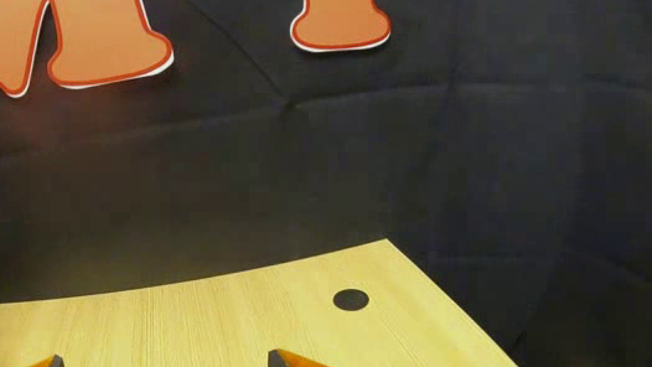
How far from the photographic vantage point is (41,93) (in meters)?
0.392

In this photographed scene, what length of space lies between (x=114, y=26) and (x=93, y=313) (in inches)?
19.47

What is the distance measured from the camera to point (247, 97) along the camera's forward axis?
51.8 cm

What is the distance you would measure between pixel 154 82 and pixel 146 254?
0.991ft

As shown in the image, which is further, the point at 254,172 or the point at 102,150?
the point at 254,172

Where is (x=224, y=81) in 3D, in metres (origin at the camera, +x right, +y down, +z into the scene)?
(-0.124, -0.152, 0.494)

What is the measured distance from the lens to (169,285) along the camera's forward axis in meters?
0.603

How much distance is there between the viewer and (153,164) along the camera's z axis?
501 millimetres

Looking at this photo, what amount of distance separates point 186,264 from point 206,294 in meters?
0.064

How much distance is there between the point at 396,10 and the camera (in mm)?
555

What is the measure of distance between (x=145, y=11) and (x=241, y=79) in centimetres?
15.9

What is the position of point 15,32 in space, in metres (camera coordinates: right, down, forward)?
(-0.348, -0.221, 0.340)

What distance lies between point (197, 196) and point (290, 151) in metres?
0.154

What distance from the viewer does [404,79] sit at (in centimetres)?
61.0

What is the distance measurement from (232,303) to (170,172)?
0.244 metres

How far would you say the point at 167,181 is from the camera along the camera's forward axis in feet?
1.712

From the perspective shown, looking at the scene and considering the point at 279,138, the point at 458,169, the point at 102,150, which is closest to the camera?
the point at 102,150

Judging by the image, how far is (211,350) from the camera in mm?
473

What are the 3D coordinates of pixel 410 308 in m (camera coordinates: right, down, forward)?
(0.140, 0.198, 0.564)

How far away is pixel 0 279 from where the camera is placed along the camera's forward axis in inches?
18.44

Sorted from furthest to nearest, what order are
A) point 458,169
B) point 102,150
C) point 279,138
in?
point 458,169 > point 279,138 > point 102,150
